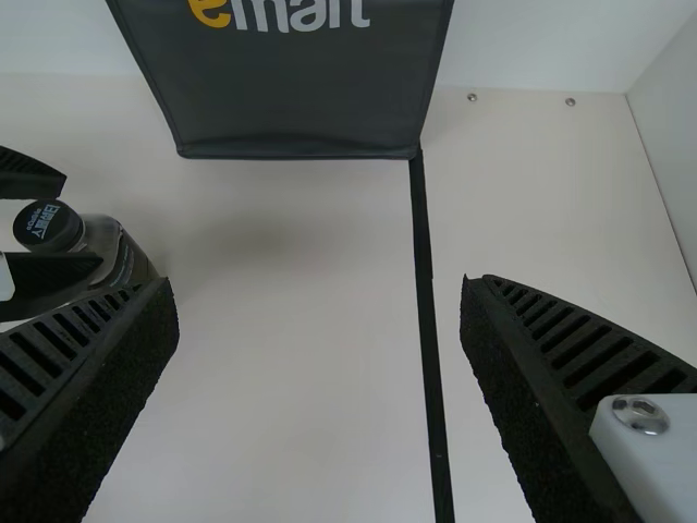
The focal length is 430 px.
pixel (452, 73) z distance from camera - 58.2 cm
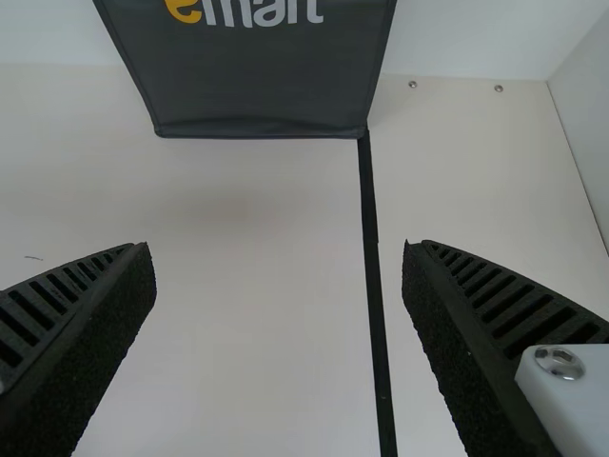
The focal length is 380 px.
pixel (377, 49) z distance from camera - 40.4 cm
